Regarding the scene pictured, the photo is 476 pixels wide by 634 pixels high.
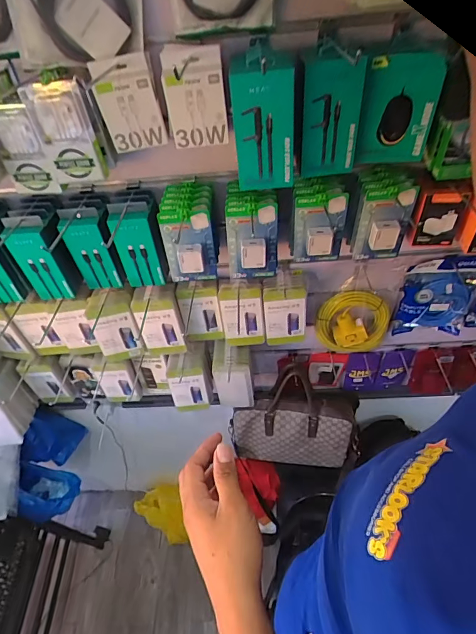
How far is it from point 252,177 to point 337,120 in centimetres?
14.1

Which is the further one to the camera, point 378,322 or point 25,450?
point 25,450

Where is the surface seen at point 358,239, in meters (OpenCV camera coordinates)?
(0.211, -0.136, 0.680)

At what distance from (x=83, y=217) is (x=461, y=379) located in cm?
101.2

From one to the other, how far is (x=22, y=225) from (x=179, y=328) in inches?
14.41

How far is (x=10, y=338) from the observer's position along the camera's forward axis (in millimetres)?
882

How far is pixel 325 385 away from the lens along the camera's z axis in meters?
1.14

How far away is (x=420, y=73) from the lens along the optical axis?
1.672 feet

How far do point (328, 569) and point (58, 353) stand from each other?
77.9 centimetres

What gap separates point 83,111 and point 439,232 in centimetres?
59.4

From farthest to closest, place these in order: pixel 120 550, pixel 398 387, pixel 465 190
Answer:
pixel 120 550 > pixel 398 387 > pixel 465 190

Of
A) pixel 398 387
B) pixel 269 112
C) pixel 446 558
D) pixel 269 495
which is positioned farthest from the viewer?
pixel 269 495

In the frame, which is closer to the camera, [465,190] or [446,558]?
[446,558]

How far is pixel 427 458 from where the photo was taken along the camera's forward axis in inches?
10.45

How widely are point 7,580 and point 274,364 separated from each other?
109.2 cm

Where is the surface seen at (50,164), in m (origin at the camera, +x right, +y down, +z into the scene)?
(-0.295, -0.240, 0.603)

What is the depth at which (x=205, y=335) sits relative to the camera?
0.93 meters

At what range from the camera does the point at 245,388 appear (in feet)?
3.19

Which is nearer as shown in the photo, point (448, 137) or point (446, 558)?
point (446, 558)

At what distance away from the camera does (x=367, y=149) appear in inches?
22.63

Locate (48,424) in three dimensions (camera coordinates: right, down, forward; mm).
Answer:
(-610, 345, 1247)

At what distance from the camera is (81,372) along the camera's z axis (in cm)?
100.9

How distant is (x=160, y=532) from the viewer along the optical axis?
172.8cm
